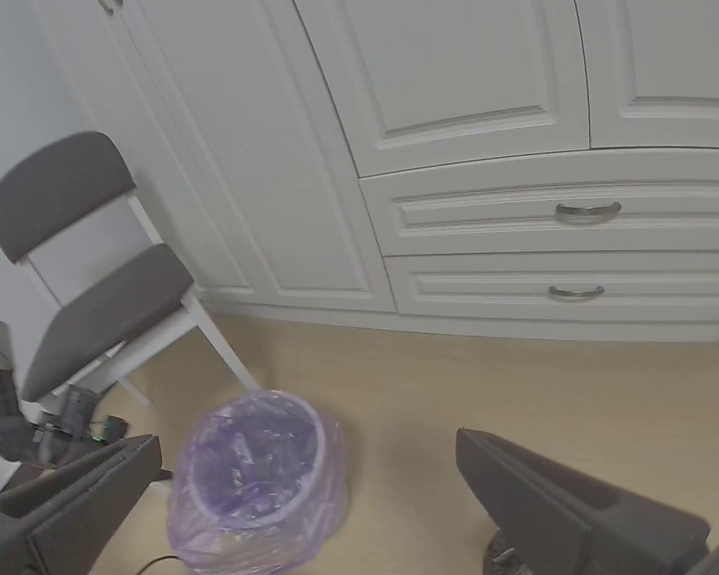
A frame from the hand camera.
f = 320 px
(1) What's the depth of pixel (123, 466) in this frame?
[A] 0.127 metres [B] 0.060 metres [C] 0.029 metres
Solution: B
(2) Measured from the camera, is pixel (125, 126) farther than pixel (196, 369)?
[A] Yes [B] No
Solution: B
(3) Pixel (132, 285): less than 0.4 metres from camera?
[A] No [B] Yes
Solution: A
(4) Find the depth of pixel (106, 76).
[A] 0.571 metres [B] 1.142 metres [C] 0.286 metres
Solution: A
(5) How far does the camera sit from pixel (547, 225)?
[A] 0.529 metres [B] 0.361 metres
Solution: A
(6) Say the depth of pixel (85, 14).
[A] 0.448 metres [B] 0.233 metres
Solution: A
